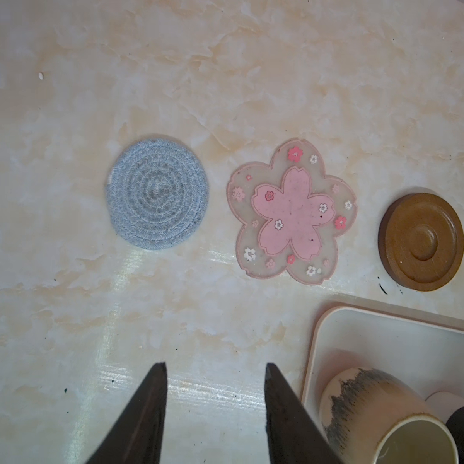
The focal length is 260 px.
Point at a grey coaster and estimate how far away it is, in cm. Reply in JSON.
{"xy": [157, 182], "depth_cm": 26.8}
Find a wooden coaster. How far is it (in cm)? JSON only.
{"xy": [420, 236], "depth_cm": 31.1}
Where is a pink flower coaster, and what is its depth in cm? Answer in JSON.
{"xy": [294, 207], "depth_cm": 29.4}
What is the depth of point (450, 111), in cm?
32.8
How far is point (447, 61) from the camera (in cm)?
32.9
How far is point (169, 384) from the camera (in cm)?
27.1
